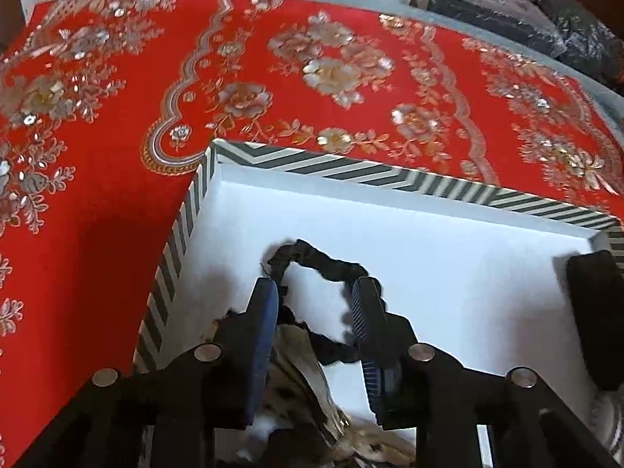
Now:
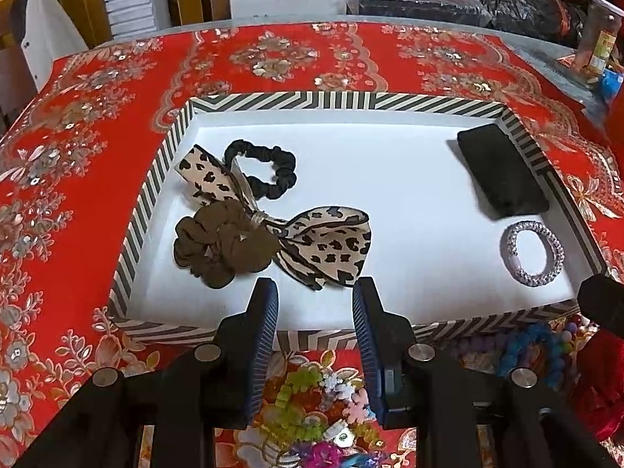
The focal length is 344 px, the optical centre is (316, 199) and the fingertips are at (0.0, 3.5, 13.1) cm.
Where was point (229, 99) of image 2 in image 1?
[278, 155]
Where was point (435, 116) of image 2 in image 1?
[548, 221]
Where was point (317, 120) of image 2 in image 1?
[406, 205]
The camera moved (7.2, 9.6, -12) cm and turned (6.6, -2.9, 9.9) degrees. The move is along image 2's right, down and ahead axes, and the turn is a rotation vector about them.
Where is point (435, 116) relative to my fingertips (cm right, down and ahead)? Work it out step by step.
Match in image 1: (548, 221)
Lens distortion: too large to triangulate
Depth by eye ≈ 33.2 cm
Right of the camera ≈ 12.2 cm
Down from the camera ≈ -8.6 cm
From the fingertips = (right, down, depth) - fingertips = (12.2, -8.6, 33.2) - (0.0, 3.5, 13.1) = (12.2, -12.1, 20.1) cm
Between the fingers? no
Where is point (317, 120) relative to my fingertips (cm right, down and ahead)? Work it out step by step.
Match in image 1: (406, 205)
Lens distortion: small
Without the rotation = (406, 205) rotated by (-6.6, 2.9, -9.9) degrees = (429, 228)
Shift in x = 429 - 317 = 112 px
Pixels from centre = 429 - 316 = 113 px
Depth = (focal length · move right - pixels from centre · move ahead) / shift = (344 · 7.2 - 113 · (-12)) / 112 = (2476.8 - (-1356)) / 112 = 3832.8 / 112 = 34.2 cm
Right of the camera ≈ 0.0 cm
Down from the camera ≈ -8.0 cm
From the fingertips = (right, down, depth) - fingertips = (0.0, -8.0, 34.2) - (0.0, 3.5, 13.1) = (0.0, -11.5, 21.1) cm
Between the fingers? no
